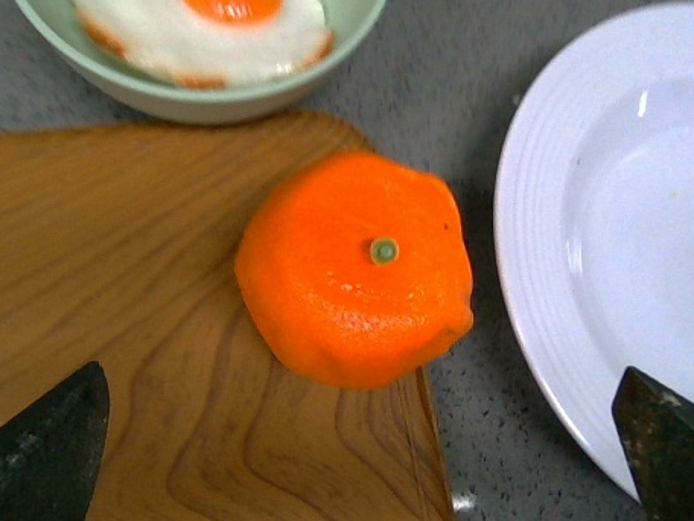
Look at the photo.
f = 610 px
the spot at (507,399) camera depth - 23.3 cm
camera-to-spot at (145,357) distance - 19.8 cm
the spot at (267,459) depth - 19.9 cm
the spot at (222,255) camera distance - 21.5 cm
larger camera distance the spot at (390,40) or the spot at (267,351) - The spot at (390,40)
